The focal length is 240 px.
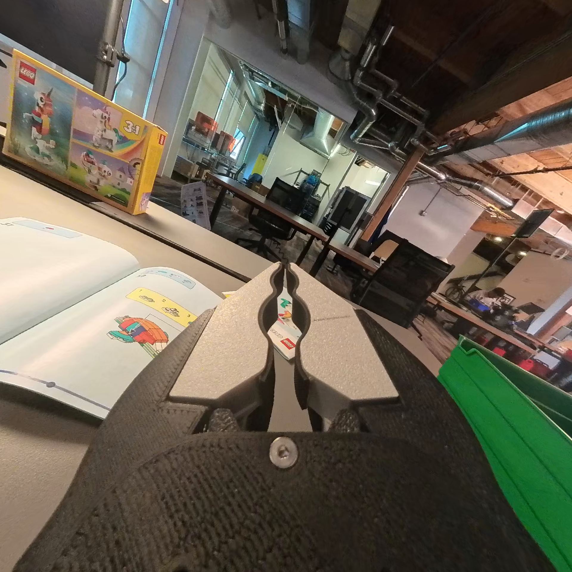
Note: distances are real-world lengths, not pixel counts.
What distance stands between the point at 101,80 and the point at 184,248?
0.48 meters

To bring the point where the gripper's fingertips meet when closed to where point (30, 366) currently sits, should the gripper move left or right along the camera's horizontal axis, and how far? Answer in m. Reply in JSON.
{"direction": "left", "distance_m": 0.135}

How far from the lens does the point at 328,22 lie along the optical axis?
343.5cm

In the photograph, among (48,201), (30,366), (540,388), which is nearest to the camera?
(30,366)

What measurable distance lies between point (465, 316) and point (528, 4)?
304.3 centimetres

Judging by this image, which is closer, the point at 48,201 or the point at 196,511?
the point at 196,511

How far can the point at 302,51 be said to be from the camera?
365.3 centimetres

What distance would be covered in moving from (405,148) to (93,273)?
227.47 inches

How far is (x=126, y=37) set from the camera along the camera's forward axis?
335.0cm

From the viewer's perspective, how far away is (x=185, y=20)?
387.4 centimetres

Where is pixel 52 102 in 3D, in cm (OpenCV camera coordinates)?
(-32.9, -25.9, 33.9)

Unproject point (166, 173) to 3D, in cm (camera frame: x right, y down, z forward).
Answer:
(-239.8, -224.9, 480.0)

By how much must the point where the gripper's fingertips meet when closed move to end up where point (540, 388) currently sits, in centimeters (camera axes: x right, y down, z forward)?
(29.3, 13.1, 12.2)

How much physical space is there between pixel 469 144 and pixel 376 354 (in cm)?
490.3

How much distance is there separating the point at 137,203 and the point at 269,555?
0.47 meters

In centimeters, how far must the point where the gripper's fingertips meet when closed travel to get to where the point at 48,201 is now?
35.5

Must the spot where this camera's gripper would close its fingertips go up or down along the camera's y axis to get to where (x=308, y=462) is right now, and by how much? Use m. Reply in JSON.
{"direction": "down", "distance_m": 0.049}

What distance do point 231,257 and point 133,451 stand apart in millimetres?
408

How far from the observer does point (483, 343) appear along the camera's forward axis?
4.61 m

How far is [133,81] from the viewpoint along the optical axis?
377.4cm

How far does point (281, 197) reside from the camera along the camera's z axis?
10.117ft

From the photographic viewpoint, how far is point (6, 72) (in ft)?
7.04

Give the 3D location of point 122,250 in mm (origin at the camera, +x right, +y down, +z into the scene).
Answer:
(-179, -39, 263)

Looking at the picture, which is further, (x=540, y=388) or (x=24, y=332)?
(x=540, y=388)

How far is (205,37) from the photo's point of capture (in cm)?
400.6

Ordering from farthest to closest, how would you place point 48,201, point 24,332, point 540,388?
point 48,201 → point 540,388 → point 24,332

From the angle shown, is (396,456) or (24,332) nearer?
(396,456)
